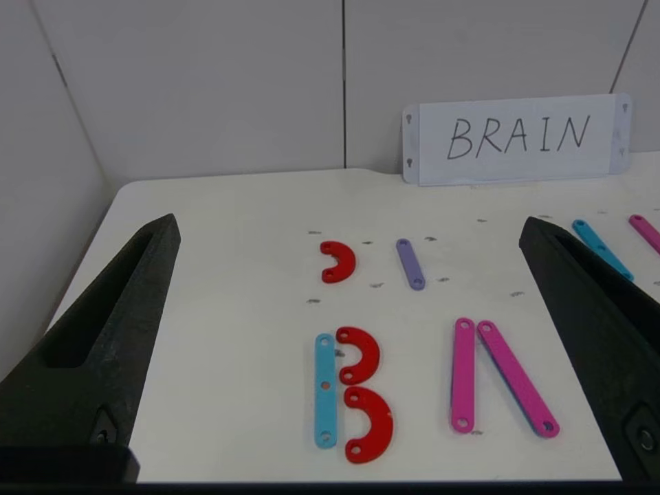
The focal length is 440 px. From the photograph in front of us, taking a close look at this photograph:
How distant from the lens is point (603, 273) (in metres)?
0.097

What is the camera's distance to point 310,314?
50.8 centimetres

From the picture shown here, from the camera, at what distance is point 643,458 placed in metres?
0.078

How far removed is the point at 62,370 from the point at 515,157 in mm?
709

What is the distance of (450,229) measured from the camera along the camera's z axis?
1.997ft

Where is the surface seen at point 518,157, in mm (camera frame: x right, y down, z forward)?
(286, -137, 681)

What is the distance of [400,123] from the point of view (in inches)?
26.98

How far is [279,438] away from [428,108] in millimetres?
496

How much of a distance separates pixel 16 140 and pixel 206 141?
25.6cm

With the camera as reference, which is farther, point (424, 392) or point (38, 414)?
point (424, 392)

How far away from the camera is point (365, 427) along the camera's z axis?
16.13 inches

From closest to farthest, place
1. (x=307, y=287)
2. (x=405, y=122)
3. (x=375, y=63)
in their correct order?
(x=307, y=287), (x=375, y=63), (x=405, y=122)

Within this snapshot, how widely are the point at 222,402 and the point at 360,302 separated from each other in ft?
0.612

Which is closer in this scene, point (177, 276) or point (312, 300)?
point (312, 300)

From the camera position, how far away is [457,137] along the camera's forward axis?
672mm

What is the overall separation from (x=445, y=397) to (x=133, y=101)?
0.583 m

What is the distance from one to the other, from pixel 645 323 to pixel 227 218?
59.9cm

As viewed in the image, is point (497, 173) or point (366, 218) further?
point (497, 173)

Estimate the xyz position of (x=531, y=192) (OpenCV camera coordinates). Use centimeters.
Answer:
(29.9, -8.1, 66.4)

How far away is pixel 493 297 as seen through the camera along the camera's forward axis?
0.516 m

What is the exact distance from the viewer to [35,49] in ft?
1.835

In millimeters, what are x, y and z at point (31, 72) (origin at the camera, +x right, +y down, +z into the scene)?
(-384, -225, 553)

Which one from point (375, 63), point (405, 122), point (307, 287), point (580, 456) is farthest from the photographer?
point (405, 122)
